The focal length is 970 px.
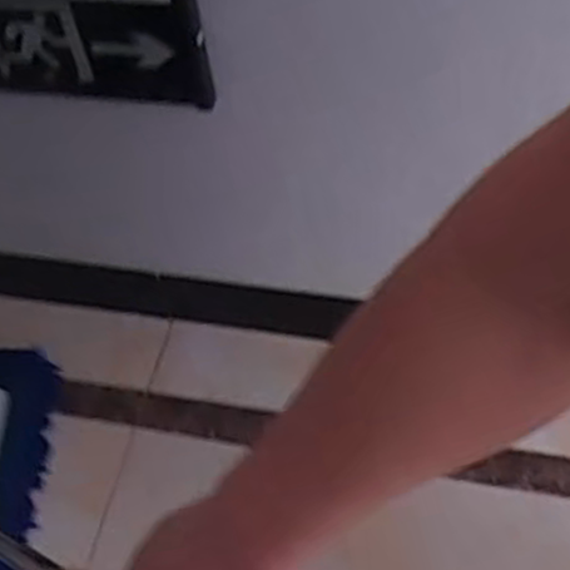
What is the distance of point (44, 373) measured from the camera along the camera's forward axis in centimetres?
120.4

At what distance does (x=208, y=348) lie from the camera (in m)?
1.235

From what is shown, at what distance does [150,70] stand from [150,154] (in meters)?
0.130

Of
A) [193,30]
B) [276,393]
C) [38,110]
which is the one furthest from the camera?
[276,393]

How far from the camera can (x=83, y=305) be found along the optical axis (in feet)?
4.160

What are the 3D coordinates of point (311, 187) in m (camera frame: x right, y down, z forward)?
(0.028, -0.103, 1.017)

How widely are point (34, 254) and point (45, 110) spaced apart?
0.279 metres

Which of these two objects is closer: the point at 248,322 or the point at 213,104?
the point at 213,104

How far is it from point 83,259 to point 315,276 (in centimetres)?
28.9

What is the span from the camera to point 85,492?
112.8 centimetres

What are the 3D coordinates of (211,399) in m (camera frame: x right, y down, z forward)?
(-0.091, 0.140, 1.198)

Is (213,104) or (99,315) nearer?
(213,104)

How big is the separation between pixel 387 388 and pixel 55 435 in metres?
0.892

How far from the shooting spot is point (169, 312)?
1238mm

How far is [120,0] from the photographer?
2.693 ft

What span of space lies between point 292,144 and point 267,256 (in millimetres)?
178

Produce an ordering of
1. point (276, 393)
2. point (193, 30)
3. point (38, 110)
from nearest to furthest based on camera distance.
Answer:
point (193, 30) → point (38, 110) → point (276, 393)

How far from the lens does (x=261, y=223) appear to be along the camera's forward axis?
1068 mm

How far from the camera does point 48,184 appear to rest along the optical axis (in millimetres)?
1068

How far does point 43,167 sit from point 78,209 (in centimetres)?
7.6

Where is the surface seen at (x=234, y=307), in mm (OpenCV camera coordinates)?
(-62, 28, 1204)

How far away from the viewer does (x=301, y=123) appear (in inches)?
37.24
